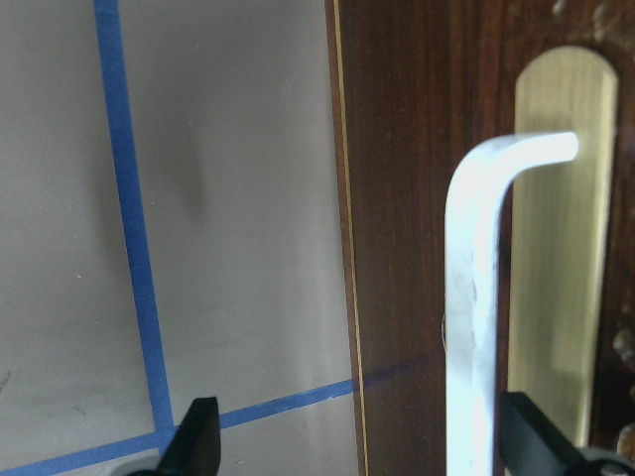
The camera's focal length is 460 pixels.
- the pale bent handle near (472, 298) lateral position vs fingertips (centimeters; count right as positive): +2.7
